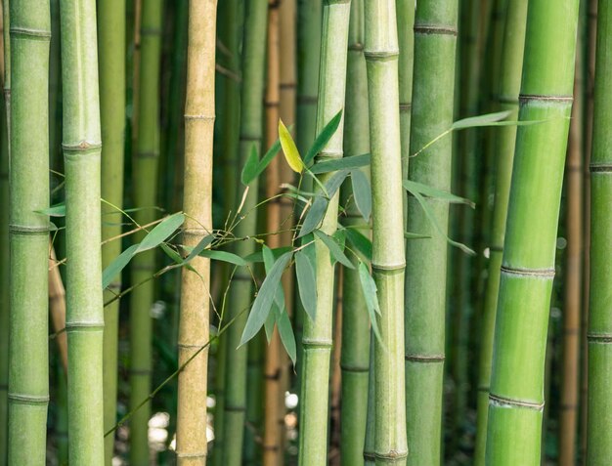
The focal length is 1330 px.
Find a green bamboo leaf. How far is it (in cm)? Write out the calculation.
Location: (264, 299)
Edges: (241, 345), (286, 252)
Size in pixels = √((286 - 241)² + (345 - 252)²) = 103 px
True size ≈ 11.5 cm
Distance from the camera = focal length · true size / size in pixels = 1330 · 11.5 / 103 = 148.5 cm
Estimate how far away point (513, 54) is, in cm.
197.3
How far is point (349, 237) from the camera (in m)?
1.547
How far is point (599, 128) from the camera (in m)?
1.702
